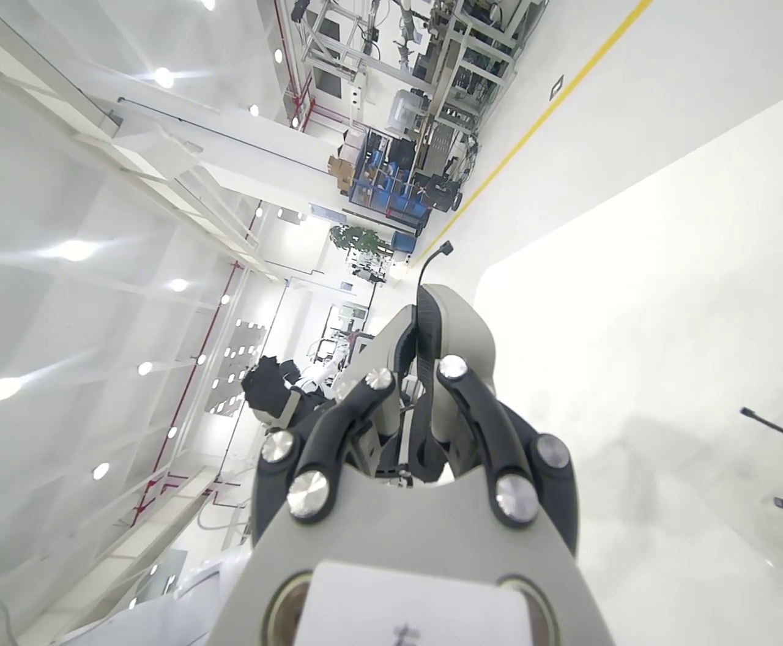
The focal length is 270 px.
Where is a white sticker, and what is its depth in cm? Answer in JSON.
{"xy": [355, 604], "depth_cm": 4.4}
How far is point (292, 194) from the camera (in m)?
4.715
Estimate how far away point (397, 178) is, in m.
4.740
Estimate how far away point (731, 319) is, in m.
0.199
